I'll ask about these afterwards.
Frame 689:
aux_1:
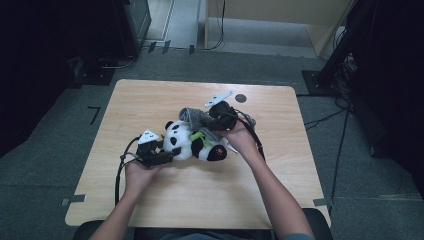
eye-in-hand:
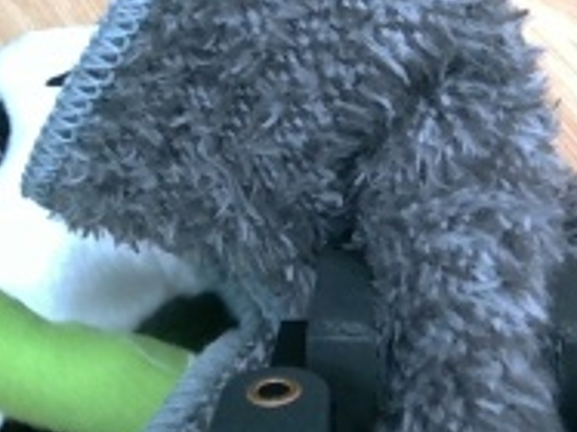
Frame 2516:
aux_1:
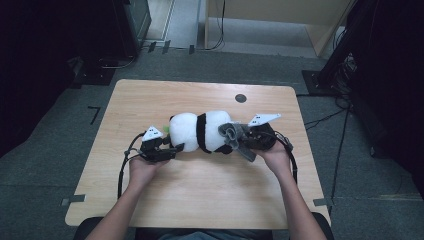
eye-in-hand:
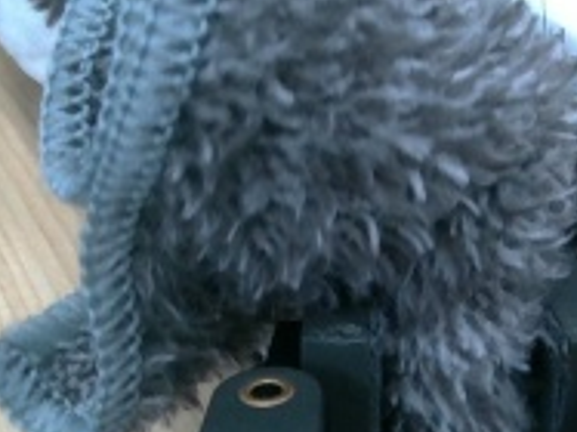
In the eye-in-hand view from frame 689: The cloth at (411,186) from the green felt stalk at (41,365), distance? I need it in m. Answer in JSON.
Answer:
{"value_m": 0.061}
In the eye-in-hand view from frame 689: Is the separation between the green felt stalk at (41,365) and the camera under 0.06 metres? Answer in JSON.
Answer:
{"value": false}
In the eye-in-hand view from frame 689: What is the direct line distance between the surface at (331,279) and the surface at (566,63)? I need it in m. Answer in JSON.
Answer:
{"value_m": 0.229}
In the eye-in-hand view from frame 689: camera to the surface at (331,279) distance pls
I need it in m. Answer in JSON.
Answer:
{"value_m": 0.090}
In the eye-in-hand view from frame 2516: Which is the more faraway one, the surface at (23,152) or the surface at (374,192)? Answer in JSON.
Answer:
{"value": "surface at (23,152)"}
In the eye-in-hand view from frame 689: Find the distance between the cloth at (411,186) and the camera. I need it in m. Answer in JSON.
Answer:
{"value_m": 0.089}
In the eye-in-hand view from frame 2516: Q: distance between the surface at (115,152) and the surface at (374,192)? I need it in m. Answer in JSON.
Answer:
{"value_m": 0.030}
